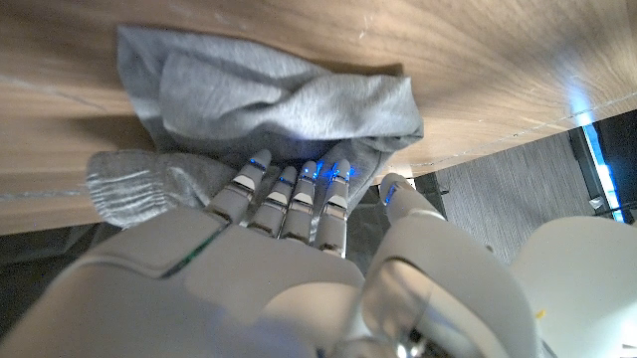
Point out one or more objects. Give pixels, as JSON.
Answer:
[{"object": "crumpled cloth", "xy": [270, 84]}]

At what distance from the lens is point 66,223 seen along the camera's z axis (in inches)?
13.92
